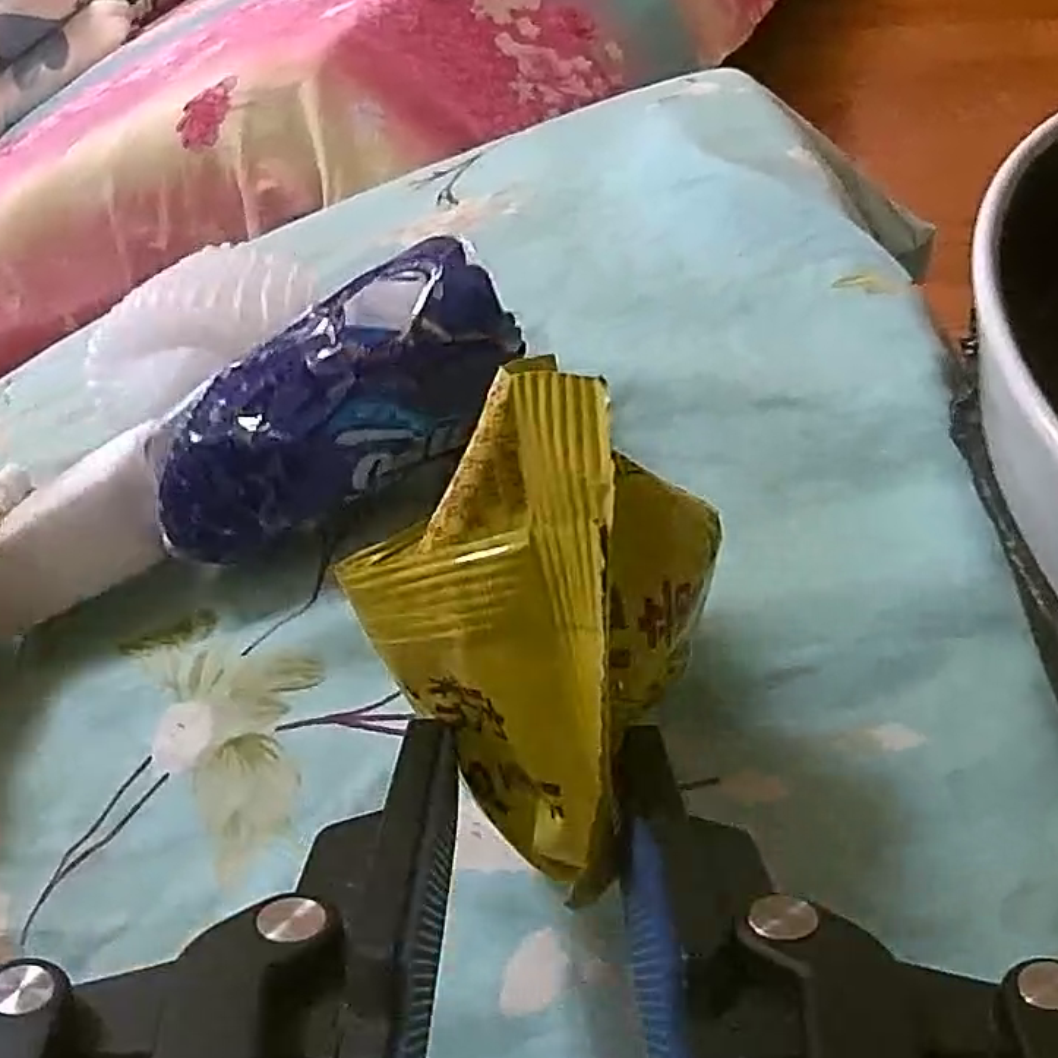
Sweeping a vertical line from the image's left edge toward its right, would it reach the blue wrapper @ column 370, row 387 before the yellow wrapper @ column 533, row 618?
Yes.
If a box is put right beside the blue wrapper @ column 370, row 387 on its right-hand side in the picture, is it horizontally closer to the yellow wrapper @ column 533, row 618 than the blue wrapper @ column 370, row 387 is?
Yes.
